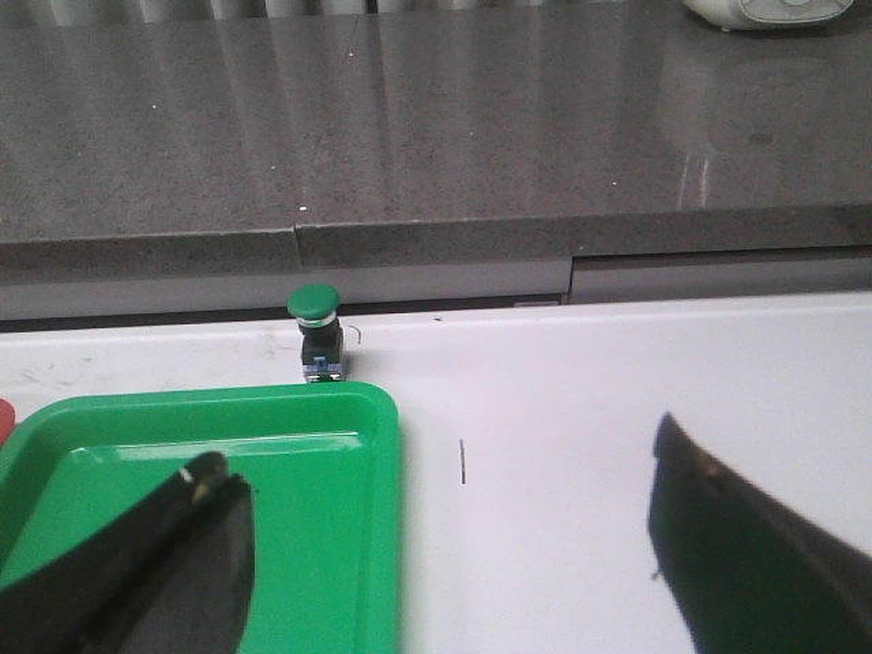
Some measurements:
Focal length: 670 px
the green tray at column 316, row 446 offset from the gripper tips along pointing direction: 31.2 cm
the green tray lateral offset from the fingertips: 8.7 cm left
sideways move to the green button: 9.0 cm left
